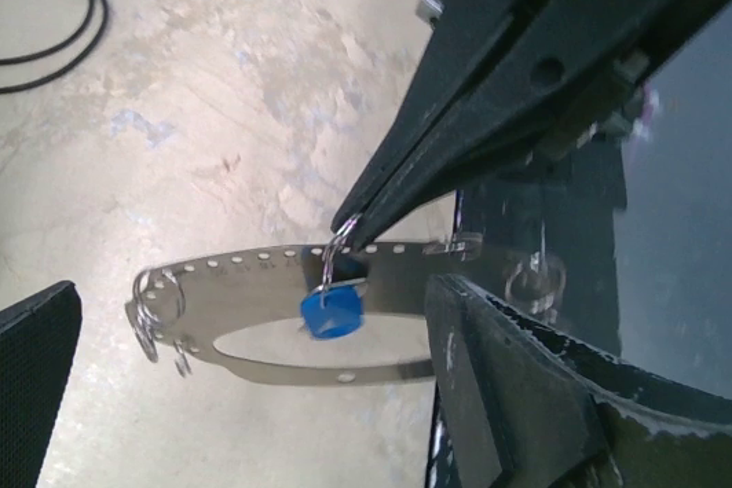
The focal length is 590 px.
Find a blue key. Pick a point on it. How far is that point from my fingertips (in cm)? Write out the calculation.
Where the fingertips would meet: pixel (260, 285), depth: about 14.8 cm
Blue key: pixel (333, 314), depth: about 20.5 cm
Ahead = object depth - fingertip depth = 20.5 - 14.8 = 5.7 cm
Right of the fingertips: about 2.2 cm
Down from the fingertips: about 1.9 cm
Total distance = sqrt(ahead^2 + right^2 + down^2) = sqrt(5.7^2 + 2.2^2 + 1.9^2) = 6.4 cm
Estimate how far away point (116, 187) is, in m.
0.46
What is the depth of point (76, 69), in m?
0.54
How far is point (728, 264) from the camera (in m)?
0.41
